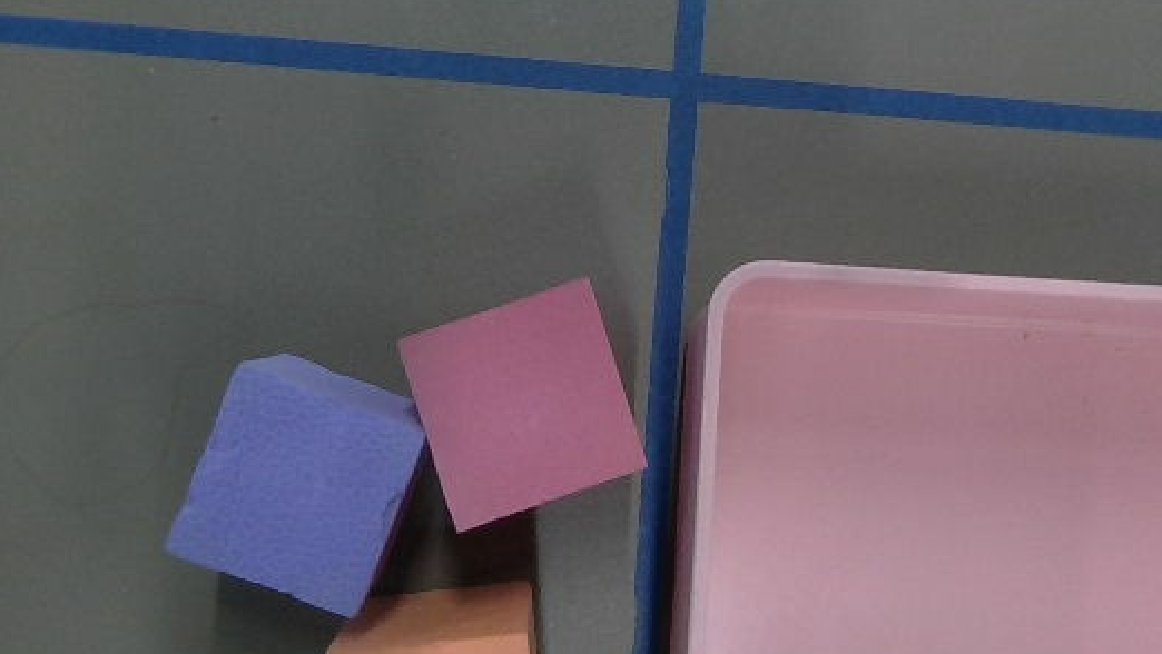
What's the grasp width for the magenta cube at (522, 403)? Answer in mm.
57 mm.
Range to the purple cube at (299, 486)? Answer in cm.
29.3 cm.
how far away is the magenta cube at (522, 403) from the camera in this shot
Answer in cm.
29.3 cm.
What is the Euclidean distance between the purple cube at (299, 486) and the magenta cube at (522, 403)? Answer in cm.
6.8 cm.
